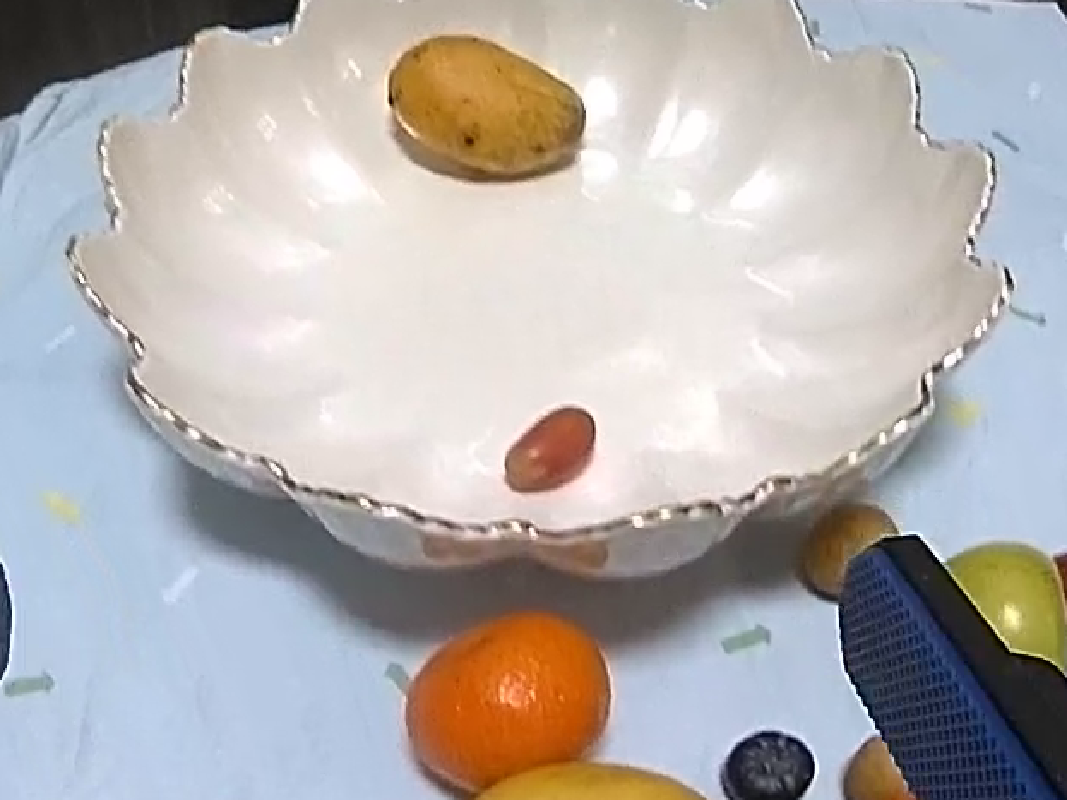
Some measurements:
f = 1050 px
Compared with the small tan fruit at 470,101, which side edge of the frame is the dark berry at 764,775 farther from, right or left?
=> left
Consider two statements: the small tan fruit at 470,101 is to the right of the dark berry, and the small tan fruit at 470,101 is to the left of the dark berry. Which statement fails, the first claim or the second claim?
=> the first claim
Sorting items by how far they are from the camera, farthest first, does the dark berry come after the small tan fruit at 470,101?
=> yes
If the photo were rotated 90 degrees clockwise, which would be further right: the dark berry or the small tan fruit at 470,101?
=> the small tan fruit
